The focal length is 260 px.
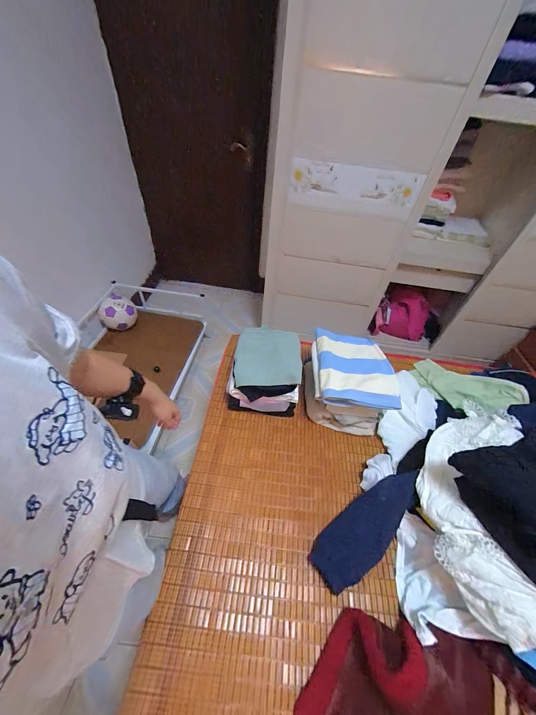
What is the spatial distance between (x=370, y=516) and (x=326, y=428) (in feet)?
0.975

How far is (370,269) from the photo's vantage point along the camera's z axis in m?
1.507

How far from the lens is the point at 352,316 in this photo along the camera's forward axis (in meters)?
1.748

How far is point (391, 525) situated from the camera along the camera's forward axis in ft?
2.211

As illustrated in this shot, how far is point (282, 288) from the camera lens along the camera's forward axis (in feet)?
5.671

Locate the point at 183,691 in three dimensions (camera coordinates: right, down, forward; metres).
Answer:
(-0.169, 0.670, 0.519)

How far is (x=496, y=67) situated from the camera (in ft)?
3.282

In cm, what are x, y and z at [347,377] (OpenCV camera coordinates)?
(26.0, 6.6, 85.0)

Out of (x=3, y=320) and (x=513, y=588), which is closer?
(x=3, y=320)

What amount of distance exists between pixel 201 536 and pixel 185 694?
262 mm

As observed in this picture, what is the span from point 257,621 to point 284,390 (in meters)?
0.574

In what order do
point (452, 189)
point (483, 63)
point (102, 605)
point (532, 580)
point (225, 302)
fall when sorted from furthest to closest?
point (225, 302) → point (452, 189) → point (483, 63) → point (532, 580) → point (102, 605)

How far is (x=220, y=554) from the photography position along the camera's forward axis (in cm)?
66.2

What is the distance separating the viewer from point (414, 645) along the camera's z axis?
55.3cm

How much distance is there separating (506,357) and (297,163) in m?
1.875

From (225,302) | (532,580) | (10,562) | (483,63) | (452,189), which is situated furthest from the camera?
(225,302)

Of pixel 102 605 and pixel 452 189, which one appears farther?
pixel 452 189

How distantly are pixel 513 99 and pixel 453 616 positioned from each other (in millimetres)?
1827

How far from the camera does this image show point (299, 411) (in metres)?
0.959

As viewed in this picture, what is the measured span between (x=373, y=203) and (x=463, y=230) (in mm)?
871

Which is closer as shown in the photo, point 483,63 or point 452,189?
point 483,63

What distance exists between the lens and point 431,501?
641 millimetres

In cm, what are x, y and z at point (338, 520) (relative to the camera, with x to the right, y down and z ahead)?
(20.0, 46.1, 73.2)
